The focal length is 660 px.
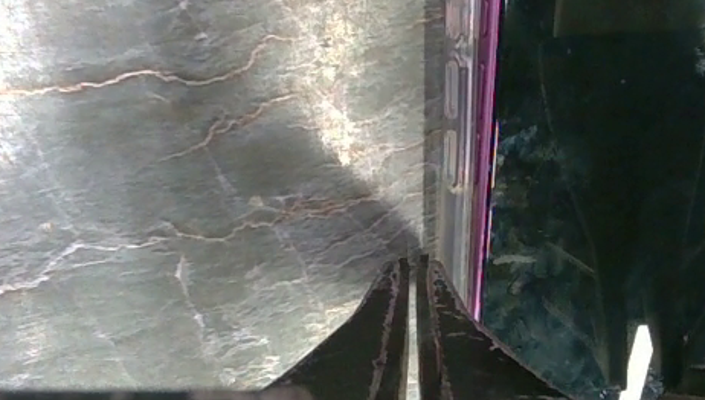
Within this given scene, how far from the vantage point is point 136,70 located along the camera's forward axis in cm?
12.0

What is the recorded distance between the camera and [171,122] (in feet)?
0.41

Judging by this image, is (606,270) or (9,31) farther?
(606,270)

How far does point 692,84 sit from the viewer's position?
0.13m

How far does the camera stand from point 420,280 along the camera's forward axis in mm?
129

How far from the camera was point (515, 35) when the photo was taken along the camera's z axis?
0.12 m

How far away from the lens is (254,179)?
133mm

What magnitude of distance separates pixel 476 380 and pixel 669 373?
0.361 ft

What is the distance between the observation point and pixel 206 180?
131 millimetres

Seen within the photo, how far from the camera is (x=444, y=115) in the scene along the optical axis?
0.14 metres

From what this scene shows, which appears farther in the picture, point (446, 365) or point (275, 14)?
point (275, 14)

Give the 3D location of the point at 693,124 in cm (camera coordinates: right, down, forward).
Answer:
(7.5, -1.7, 13.8)

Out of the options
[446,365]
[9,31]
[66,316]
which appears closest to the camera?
[446,365]

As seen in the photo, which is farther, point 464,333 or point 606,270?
point 606,270

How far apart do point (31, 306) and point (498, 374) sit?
0.09 metres

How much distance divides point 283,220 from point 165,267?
0.03 m

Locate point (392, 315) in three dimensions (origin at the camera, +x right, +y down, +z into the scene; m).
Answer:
(0.007, 0.019, 0.109)

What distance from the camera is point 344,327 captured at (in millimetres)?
105

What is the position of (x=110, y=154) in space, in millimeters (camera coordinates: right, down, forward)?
(-43, -8, 124)

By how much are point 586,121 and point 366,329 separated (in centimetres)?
6.6

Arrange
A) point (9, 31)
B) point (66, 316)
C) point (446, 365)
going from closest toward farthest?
point (446, 365) → point (9, 31) → point (66, 316)

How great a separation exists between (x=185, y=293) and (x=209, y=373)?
0.02 metres
